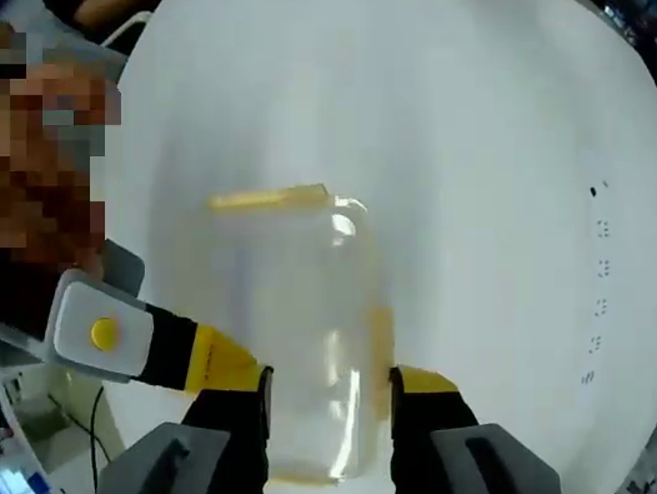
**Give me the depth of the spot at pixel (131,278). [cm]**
8.3 cm

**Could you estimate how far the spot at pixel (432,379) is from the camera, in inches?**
3.7 in

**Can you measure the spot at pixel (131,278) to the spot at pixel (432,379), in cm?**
12.8 cm

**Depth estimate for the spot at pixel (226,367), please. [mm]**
100 mm

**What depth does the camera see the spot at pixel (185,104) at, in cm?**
21.4 cm

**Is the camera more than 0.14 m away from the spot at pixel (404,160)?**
yes

